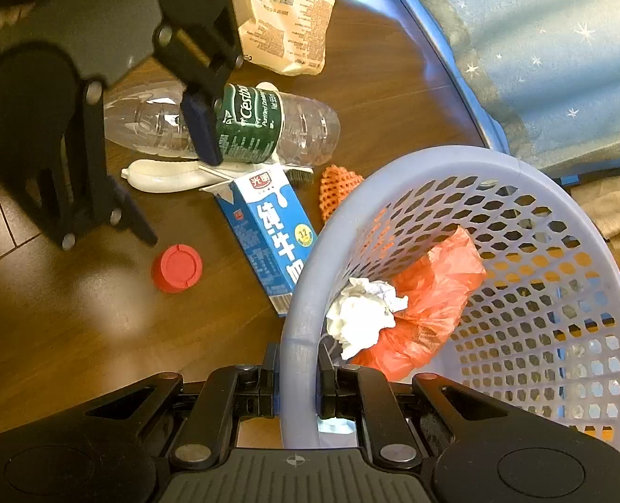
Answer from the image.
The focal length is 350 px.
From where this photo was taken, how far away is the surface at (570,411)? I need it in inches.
Approximately 6.8 inches

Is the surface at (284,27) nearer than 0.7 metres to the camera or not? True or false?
True

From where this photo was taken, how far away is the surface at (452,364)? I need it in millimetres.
Approximately 283 millimetres

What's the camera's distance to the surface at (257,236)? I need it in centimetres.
Approximately 26.8 centimetres

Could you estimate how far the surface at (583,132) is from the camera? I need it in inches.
Approximately 20.0 inches

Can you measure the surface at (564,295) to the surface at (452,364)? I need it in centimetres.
Approximately 12.7 centimetres

